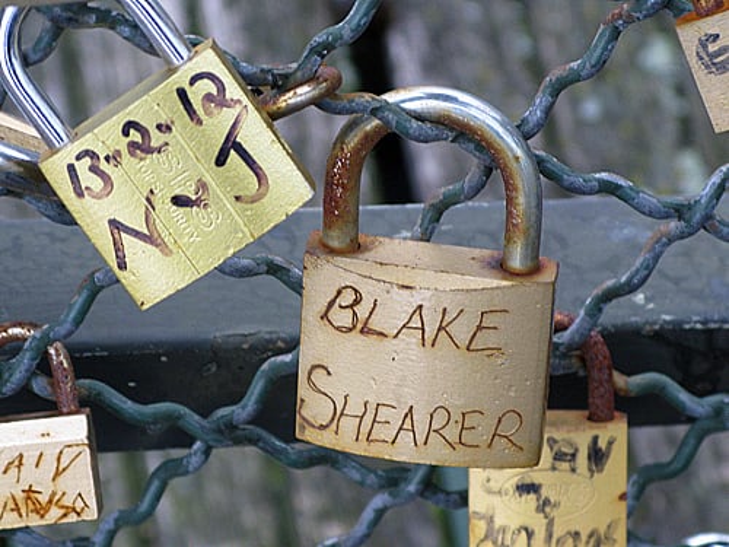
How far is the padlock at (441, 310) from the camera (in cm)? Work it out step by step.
Edge pixels: (427, 87), (427, 463)
Physical span ~ 7.0 cm
Span in pixels = 463 - 87 = 376 px
Focal length ~ 2870 px
Depth = focal length * physical span / span in pixels = 2870 * 7.0 / 376 = 53.4 cm
